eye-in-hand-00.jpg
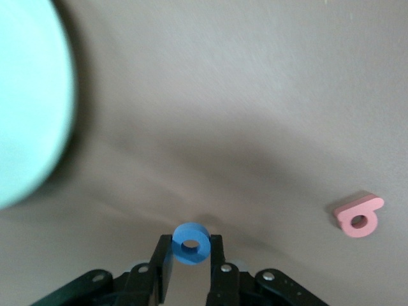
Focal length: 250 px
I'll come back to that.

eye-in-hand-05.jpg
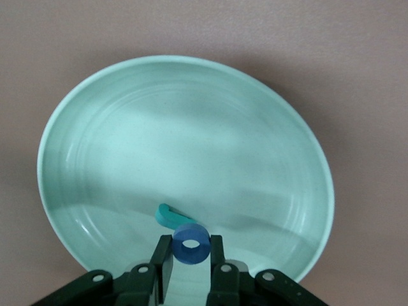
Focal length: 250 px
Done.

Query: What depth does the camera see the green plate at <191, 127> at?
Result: Roughly 162 mm.
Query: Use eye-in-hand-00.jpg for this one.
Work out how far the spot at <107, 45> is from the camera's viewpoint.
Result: Roughly 171 mm.
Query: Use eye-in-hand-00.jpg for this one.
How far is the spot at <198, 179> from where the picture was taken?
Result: Roughly 187 mm.
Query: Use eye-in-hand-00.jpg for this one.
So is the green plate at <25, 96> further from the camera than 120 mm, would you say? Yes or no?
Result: Yes.
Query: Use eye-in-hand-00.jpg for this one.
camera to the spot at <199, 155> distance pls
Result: Roughly 183 mm.
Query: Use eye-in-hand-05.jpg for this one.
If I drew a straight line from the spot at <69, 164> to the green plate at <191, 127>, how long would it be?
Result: Roughly 90 mm.
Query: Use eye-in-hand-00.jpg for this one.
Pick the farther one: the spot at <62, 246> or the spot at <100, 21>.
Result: The spot at <62, 246>.
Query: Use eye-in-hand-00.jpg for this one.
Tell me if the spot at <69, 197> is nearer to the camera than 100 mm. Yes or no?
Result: No.
